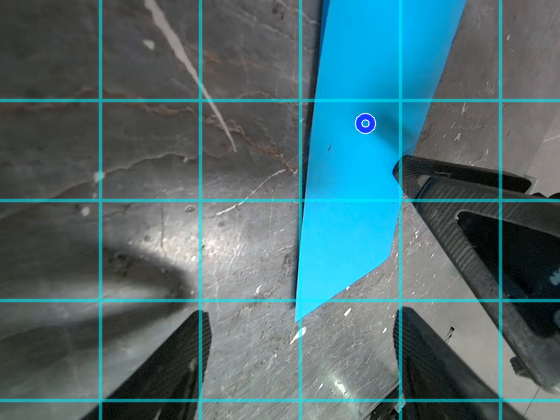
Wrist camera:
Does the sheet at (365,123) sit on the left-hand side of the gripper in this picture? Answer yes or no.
No
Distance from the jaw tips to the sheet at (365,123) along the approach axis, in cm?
6.8
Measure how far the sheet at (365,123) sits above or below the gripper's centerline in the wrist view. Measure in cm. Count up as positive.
5.4
